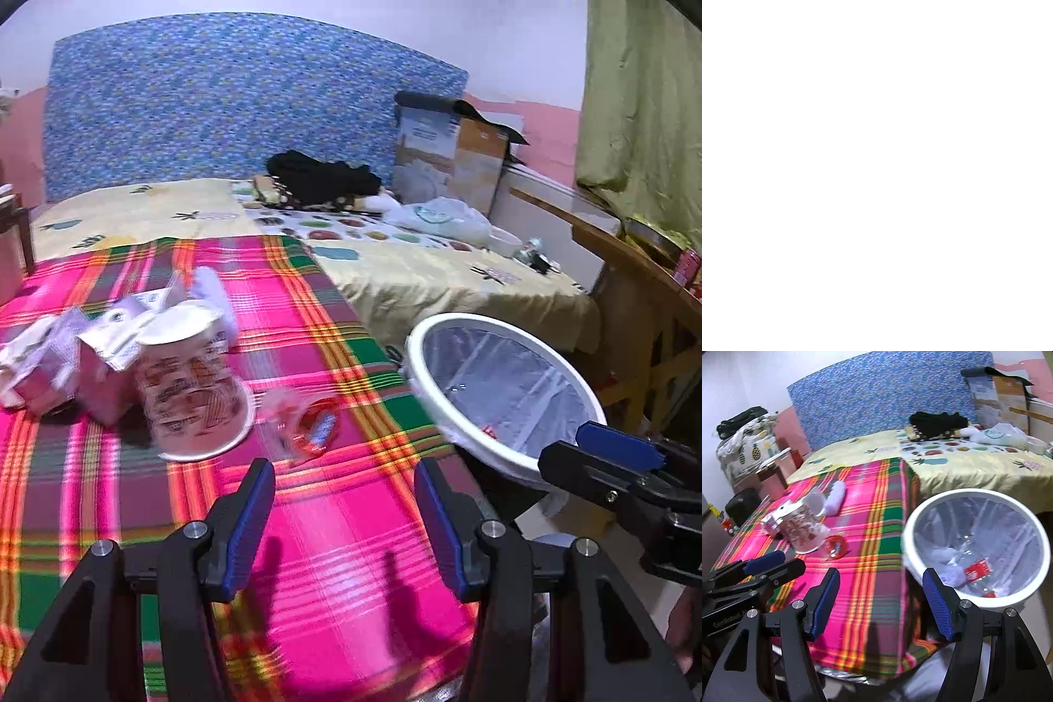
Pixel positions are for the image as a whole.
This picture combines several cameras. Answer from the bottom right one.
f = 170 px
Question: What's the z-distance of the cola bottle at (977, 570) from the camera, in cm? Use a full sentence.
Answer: The cola bottle at (977, 570) is at a depth of 27.4 centimetres.

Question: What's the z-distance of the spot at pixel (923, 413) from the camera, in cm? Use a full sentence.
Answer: The spot at pixel (923, 413) is at a depth of 95.8 centimetres.

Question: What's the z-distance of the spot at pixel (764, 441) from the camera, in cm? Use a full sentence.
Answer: The spot at pixel (764, 441) is at a depth of 90.9 centimetres.

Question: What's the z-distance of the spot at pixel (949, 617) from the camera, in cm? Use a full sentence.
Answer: The spot at pixel (949, 617) is at a depth of 6.5 centimetres.

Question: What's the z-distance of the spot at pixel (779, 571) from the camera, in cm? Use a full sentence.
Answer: The spot at pixel (779, 571) is at a depth of 13.0 centimetres.

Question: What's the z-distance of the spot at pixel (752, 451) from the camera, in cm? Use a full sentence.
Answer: The spot at pixel (752, 451) is at a depth of 85.0 centimetres.

